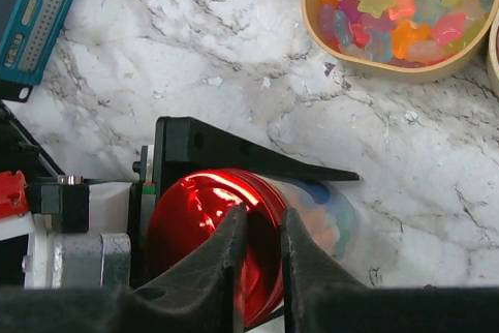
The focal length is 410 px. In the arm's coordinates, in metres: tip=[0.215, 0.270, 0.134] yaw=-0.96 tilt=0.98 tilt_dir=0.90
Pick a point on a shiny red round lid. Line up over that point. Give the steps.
Shiny red round lid: at (193, 207)
Spot straight below the gripper: (351, 202)
Error right in the image ~ -0.029 m
Error up in the image ~ 0.004 m
Image right, in the arm's axes = (cos(yaw), sin(yaw)) = (cos(-0.96), sin(-0.96)) = (0.574, -0.819)
Image up, in the arm's axes = (-sin(yaw), cos(yaw)) = (0.819, 0.574)
Move = error right * image right + error up * image up = -0.029 * (0.574, -0.819) + 0.004 * (0.819, 0.574) = (-0.013, 0.026) m
Target = tip + move = (0.215, 0.270) + (-0.013, 0.026) = (0.202, 0.296) m
Length of the move = sqrt((-0.013)**2 + 0.026**2) = 0.029 m
Lined up before the move (within 0.02 m)? 0.029 >= 0.02, so no
